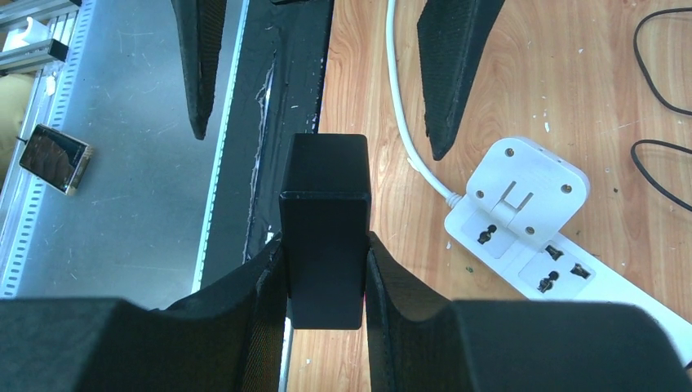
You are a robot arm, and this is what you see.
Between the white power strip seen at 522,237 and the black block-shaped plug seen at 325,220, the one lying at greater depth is the white power strip.
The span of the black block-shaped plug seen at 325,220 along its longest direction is 79 millimetres.
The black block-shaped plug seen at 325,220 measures 28 millimetres across.
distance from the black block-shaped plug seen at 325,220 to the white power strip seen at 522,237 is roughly 177 millimetres
